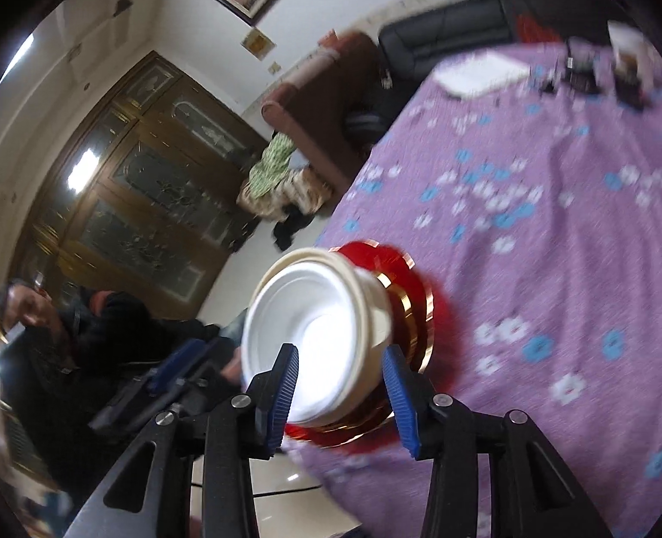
Q1. How far back from the lens is pixel (349, 431)?
A1. 0.6 feet

Q2. Measure pixel (271, 436) to pixel (314, 179), straight line.
A2. 5.3 feet

Q3. which one closer to camera, pixel (421, 202) or pixel (180, 207)?
A3. pixel (421, 202)

Q4. So how far away from us is pixel (288, 63) in this picture?
A4. 6.1 feet

